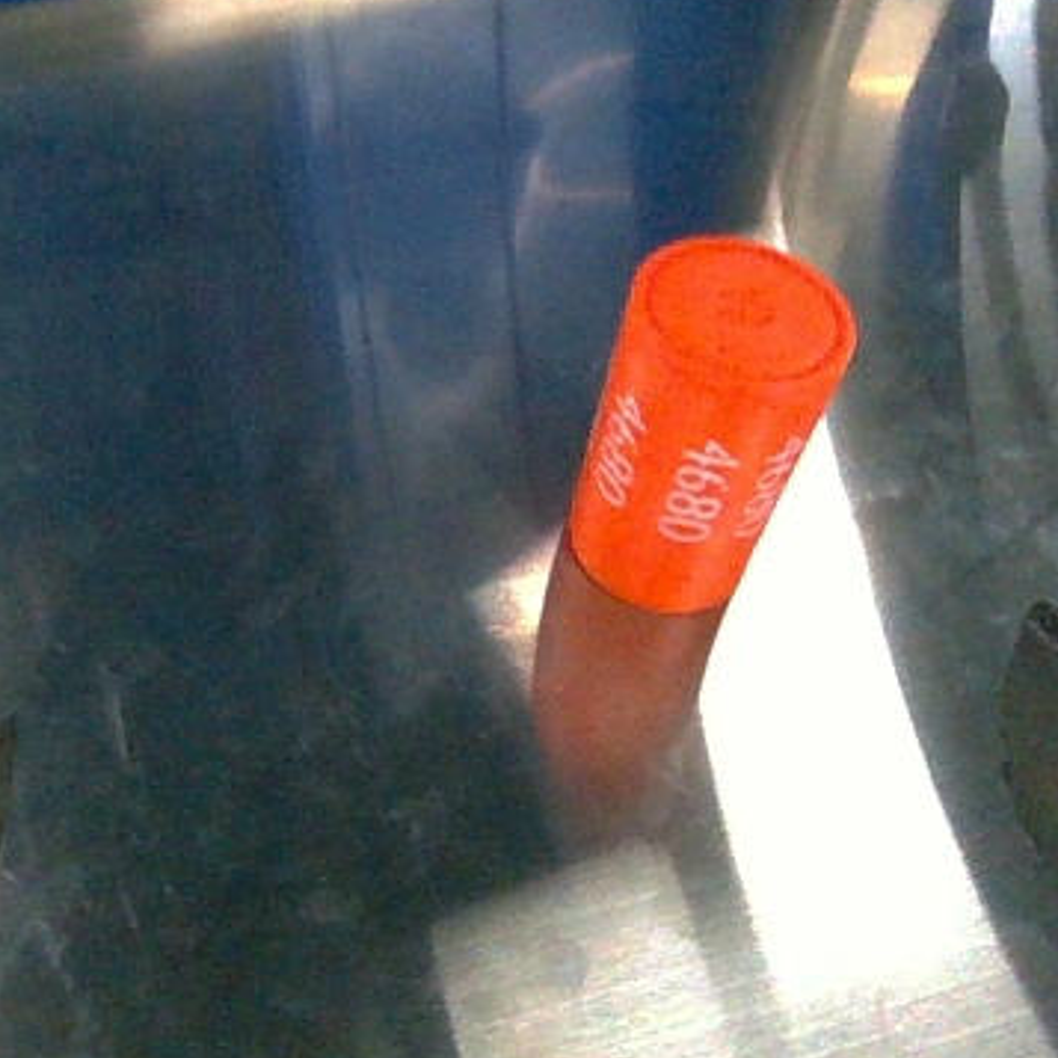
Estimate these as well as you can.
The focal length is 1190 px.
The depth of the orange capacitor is 239 mm.
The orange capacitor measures 44 mm across.
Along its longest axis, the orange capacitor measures 91 mm.
